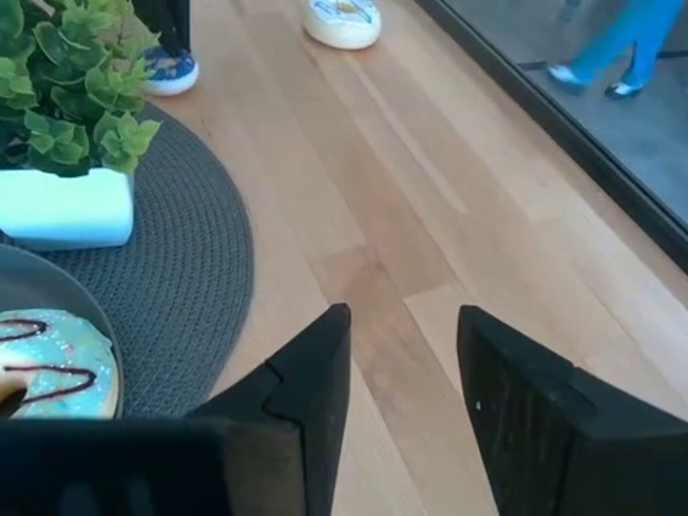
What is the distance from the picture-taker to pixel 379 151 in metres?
0.383

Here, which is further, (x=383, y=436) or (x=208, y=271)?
(x=208, y=271)

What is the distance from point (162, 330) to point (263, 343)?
5.3cm

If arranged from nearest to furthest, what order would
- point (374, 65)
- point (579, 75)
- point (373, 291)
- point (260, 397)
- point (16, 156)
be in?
point (260, 397) → point (16, 156) → point (373, 291) → point (374, 65) → point (579, 75)

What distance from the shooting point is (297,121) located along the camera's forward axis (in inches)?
15.31

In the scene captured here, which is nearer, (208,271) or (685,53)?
(208,271)

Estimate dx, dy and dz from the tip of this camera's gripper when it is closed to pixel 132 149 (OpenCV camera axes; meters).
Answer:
(-0.107, -0.066, 0.099)

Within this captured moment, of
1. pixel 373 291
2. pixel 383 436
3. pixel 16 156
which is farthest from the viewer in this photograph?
pixel 373 291

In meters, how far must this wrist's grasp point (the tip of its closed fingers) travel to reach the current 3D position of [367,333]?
0.169

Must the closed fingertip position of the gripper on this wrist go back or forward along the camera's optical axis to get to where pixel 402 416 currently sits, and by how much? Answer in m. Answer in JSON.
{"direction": "forward", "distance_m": 0.139}

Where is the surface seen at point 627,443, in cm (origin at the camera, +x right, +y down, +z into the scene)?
(2.9, 1.9, 4.7)

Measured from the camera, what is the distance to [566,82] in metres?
2.530

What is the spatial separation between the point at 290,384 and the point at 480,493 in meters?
0.207

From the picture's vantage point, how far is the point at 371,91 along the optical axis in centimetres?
43.8

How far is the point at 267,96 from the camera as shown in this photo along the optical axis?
1.323 ft

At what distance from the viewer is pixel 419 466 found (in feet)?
0.764

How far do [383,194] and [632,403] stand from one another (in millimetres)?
298

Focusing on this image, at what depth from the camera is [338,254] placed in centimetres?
30.8

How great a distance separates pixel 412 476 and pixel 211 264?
6.40 inches

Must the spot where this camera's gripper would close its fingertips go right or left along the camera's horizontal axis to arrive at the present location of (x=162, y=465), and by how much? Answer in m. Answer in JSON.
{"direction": "left", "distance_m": 0.030}

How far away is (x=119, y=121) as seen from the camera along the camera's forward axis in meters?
0.200

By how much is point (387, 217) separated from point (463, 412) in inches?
5.69

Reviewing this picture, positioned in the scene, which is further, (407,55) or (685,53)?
(685,53)

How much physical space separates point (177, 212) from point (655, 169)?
95.01 inches

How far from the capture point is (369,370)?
0.853 ft

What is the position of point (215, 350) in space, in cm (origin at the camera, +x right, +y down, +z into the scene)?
(-6.7, 4.9, 25.0)

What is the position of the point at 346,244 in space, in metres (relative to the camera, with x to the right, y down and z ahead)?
(0.002, -0.009, 0.314)
